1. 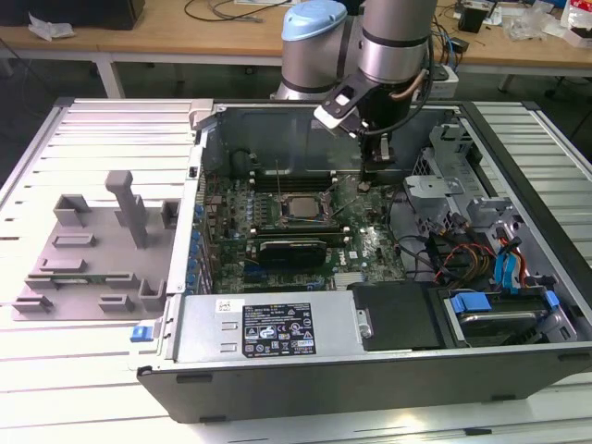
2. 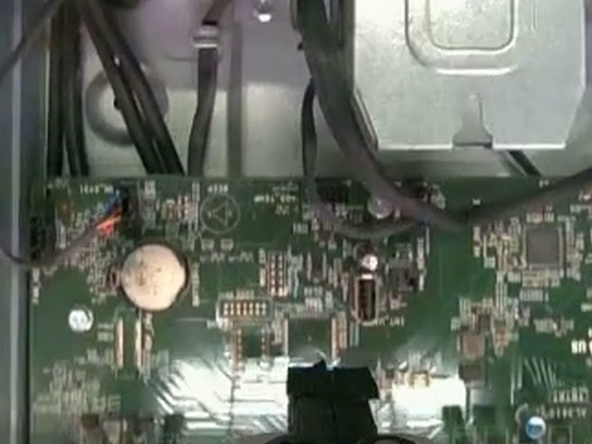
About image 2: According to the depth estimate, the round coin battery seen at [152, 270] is 22.5cm from the camera.
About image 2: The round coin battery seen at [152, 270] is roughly 2.2cm across.
